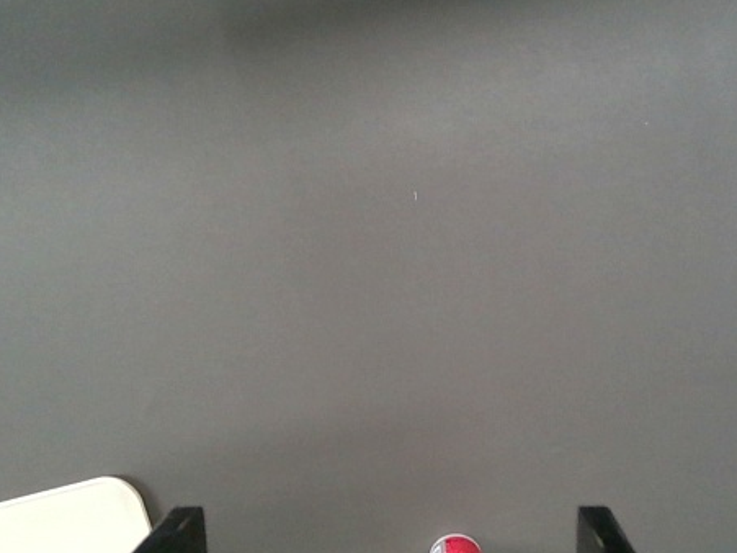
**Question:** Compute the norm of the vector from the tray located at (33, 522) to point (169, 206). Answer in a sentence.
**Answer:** I'd say 34.0 centimeters.

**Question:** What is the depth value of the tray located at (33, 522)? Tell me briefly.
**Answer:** Approximately 63.2 centimeters.

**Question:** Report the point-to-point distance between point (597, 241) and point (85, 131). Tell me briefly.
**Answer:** ~47.1 centimeters

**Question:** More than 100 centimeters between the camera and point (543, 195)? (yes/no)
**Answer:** no

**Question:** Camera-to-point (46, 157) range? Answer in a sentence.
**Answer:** It's roughly 59.2 centimeters from the lens.

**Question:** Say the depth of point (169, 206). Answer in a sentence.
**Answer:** Its depth is about 58.8 centimeters.

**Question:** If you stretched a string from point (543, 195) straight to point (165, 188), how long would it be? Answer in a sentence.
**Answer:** That's roughly 34.1 centimeters.

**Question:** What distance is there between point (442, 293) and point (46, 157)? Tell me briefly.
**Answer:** 37.5 centimeters

